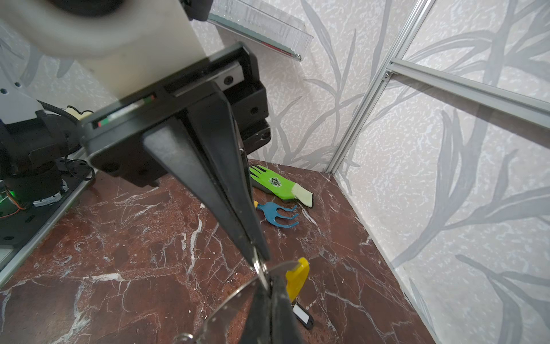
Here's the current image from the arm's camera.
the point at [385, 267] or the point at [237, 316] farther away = the point at [385, 267]
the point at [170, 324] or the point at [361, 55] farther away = the point at [361, 55]
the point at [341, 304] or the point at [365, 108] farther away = the point at [365, 108]
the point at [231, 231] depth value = 9.1 centimetres
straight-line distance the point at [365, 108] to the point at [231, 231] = 72.6 centimetres
